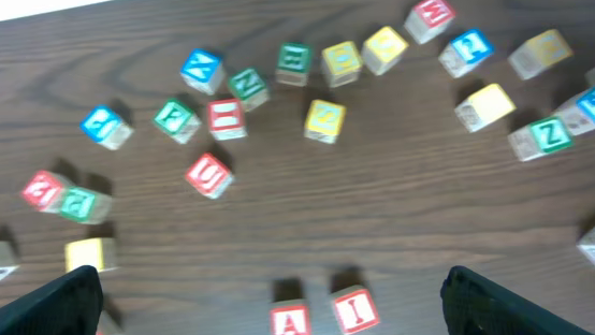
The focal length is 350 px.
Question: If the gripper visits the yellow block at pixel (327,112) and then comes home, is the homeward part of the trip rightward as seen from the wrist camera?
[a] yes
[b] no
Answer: b

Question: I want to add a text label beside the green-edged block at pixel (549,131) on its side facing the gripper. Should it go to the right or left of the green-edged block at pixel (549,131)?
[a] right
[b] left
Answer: b

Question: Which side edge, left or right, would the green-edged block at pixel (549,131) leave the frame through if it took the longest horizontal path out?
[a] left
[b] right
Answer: a

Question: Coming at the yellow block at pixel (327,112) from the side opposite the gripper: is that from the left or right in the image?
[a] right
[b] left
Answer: a

